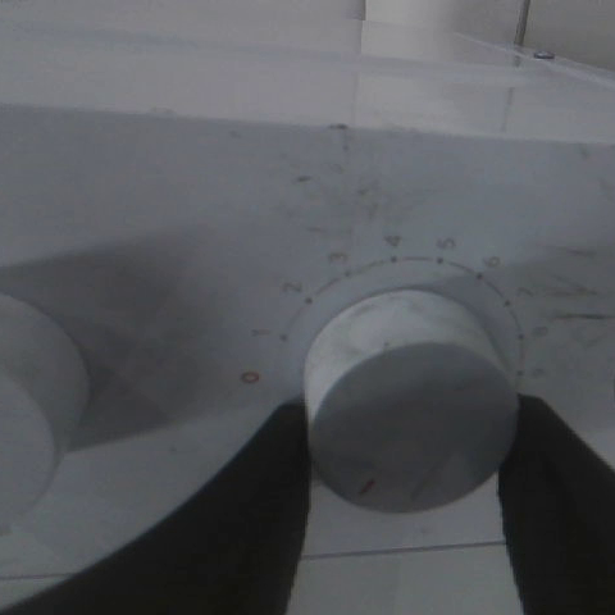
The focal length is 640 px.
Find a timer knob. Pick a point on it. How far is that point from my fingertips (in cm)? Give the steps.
Where the fingertips would meet: pixel (403, 450), depth ≈ 12.0 cm
Timer knob: pixel (409, 378), depth ≈ 10.1 cm
Forward = object depth - fingertip depth = 10.1 - 12.0 = -1.9 cm
Right of the fingertips ≈ 0.1 cm
Down from the fingertips ≈ -1.6 cm
Total distance = sqrt(forward^2 + right^2 + down^2) = sqrt((-1.9)^2 + 0.1^2 + (-1.6)^2) = 2.5 cm
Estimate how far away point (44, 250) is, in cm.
10.1
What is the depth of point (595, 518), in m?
0.08
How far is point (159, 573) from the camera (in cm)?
6.6
